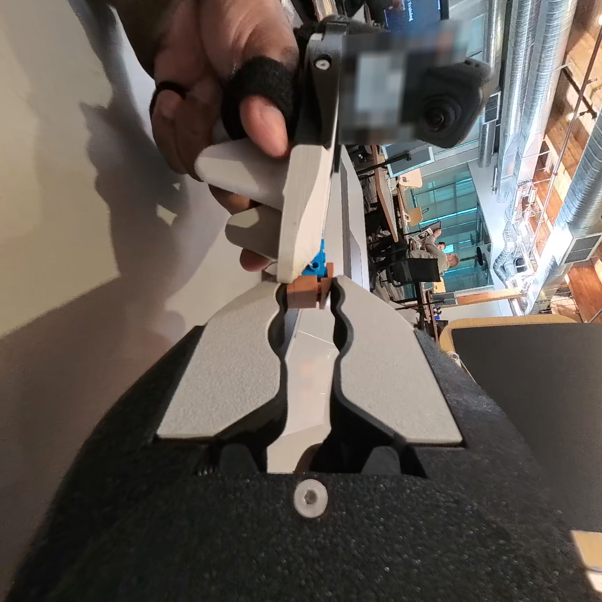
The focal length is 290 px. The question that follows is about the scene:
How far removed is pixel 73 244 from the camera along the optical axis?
0.143 meters

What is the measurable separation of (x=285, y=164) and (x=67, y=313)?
0.393ft

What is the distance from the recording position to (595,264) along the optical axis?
4.603m

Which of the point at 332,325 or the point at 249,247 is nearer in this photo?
the point at 249,247

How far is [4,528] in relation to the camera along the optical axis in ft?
0.356

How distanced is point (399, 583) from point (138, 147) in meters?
0.231

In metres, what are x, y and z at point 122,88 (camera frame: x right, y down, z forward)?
(-0.111, -0.133, 0.182)

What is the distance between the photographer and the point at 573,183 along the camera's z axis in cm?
313.9

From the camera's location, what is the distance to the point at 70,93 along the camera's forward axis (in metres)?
0.153

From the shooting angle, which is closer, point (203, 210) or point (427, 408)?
point (427, 408)

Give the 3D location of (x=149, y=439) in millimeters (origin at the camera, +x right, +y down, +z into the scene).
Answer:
(-33, 30, 64)

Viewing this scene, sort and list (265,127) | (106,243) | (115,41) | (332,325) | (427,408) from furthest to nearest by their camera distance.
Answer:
(332,325), (115,41), (106,243), (265,127), (427,408)

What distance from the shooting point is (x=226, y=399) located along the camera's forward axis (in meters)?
0.072

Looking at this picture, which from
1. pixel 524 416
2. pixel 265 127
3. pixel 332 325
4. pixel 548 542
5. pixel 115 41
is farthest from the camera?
pixel 524 416

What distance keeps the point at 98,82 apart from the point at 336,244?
413 millimetres

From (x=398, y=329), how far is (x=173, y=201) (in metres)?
0.181

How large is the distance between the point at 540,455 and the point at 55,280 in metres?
0.585

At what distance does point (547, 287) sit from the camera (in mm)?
4766

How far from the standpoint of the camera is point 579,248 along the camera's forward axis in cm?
351.3

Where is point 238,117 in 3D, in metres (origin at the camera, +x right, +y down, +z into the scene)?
(-0.027, -0.081, 0.127)

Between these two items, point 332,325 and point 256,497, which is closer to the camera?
point 256,497

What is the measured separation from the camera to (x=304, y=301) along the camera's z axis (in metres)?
0.127

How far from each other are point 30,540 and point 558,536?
0.167 meters
